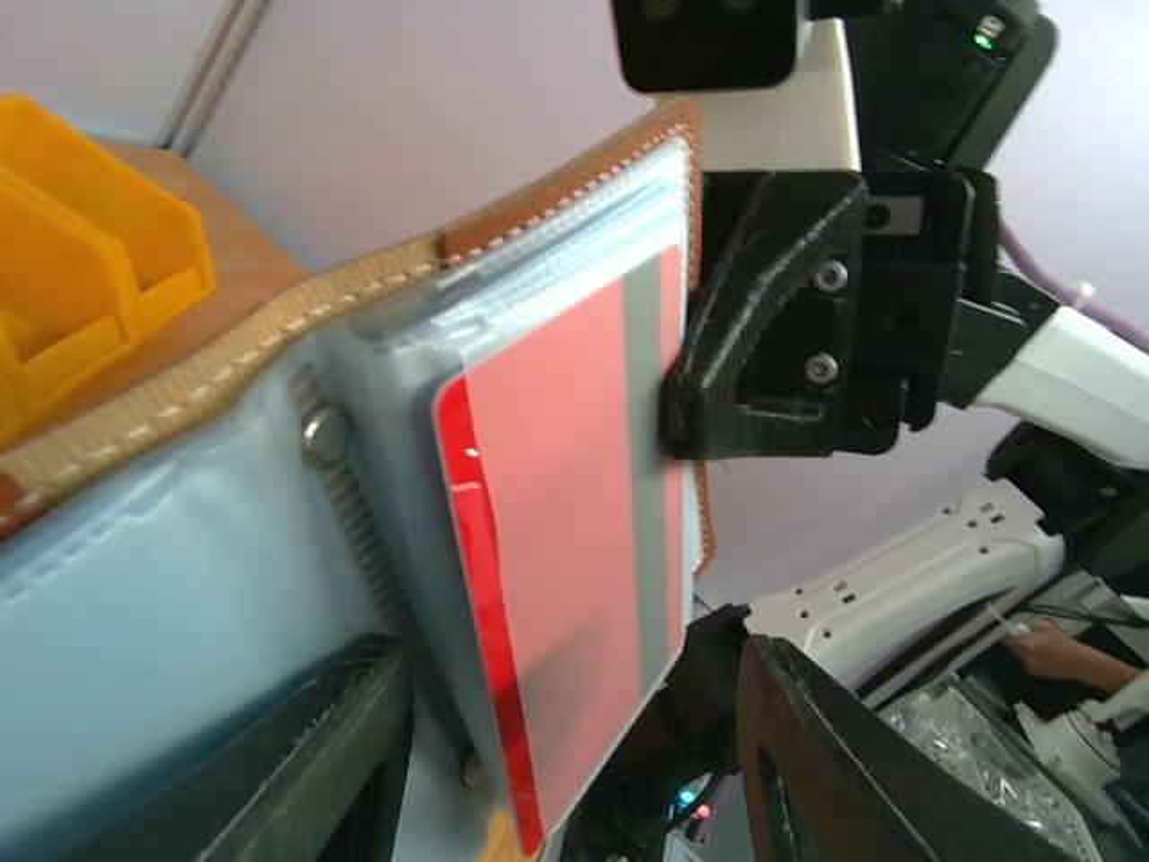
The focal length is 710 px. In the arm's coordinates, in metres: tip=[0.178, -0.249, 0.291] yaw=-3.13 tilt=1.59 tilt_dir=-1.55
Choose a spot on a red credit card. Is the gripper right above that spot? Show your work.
Red credit card: pixel (564, 494)
Spot straight below the gripper: (546, 701)
Error right in the picture ≈ -0.016 m, after correcting for the viewing angle (in raw pixels, the point is right of the landing spot)
Error up in the picture ≈ 0.006 m
Picture right, in the arm's axes = (cos(yaw), sin(yaw)) = (cos(-3.13), sin(-3.13)) = (-1.000, -0.012)
Picture up, in the arm's axes = (-sin(yaw), cos(yaw)) = (0.012, -1.000)
Move = error right · picture right + error up · picture up = -0.016 · (-1.000, -0.012) + 0.006 · (0.012, -1.000) = (0.016, -0.006) m
New position = tip + move = (0.178, -0.249) + (0.016, -0.006) = (0.194, -0.255) m
Distance to move = √(0.016² + (-0.006)²) = 0.017 m
Lined up (within 0.02 m)? 0.017 < 0.02, so yes
